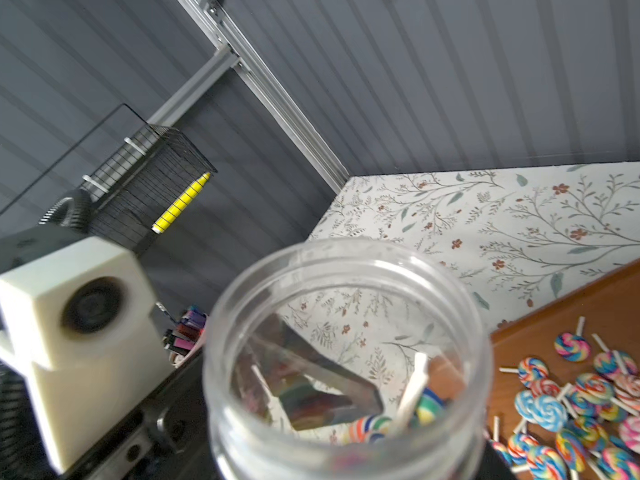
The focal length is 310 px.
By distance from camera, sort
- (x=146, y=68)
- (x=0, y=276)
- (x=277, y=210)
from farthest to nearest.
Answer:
1. (x=277, y=210)
2. (x=146, y=68)
3. (x=0, y=276)

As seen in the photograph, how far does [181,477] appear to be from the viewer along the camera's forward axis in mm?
69

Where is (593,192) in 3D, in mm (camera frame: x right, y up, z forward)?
(328, 53, 332)

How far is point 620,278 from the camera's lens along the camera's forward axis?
10.30 inches

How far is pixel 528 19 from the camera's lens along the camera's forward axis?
30.0 cm

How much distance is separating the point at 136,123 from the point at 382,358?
0.660 m

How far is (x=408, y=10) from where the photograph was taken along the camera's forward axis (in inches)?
15.15

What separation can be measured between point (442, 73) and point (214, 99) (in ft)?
1.537

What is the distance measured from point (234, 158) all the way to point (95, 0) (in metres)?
0.310

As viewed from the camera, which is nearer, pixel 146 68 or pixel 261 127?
pixel 146 68

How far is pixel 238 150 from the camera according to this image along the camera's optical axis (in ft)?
2.320

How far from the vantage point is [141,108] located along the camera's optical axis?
601 millimetres

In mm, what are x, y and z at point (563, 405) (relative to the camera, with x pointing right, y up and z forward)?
(209, -132, 239)

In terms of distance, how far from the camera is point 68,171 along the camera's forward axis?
0.561 metres

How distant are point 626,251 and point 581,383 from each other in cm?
14.2

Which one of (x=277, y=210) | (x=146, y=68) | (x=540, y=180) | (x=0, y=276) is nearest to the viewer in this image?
(x=0, y=276)

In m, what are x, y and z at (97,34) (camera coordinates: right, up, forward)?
(-0.367, 0.320, 0.558)

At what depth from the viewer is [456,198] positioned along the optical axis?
48.4 centimetres

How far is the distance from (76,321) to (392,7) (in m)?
0.457

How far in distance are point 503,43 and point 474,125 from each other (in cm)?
12.3

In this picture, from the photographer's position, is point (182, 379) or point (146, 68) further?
point (146, 68)

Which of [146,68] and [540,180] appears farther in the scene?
[146,68]

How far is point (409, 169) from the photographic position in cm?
63.6
